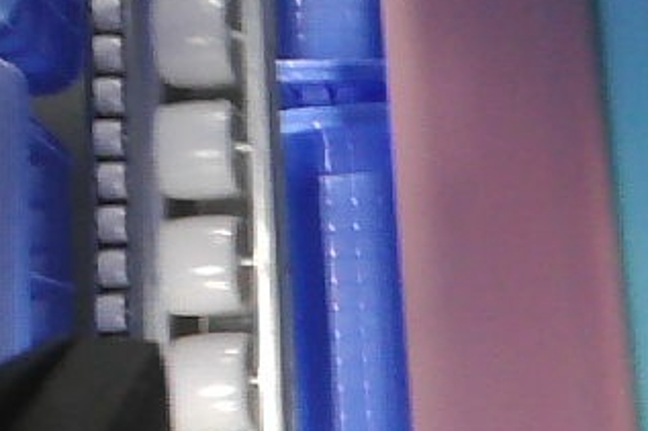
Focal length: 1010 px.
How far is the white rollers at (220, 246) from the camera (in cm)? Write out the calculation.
Actual span ≈ 3.4 cm
Opposite edges: (152, 249), (273, 244)
Span in pixels = √((273 − 152)² + (249 − 244)²) = 121 px
Depth = focal length × actual span / span in pixels = 1010 × 3.4 / 121 = 28.4 cm
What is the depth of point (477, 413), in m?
0.193
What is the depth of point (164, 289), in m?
0.286
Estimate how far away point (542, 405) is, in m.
0.175
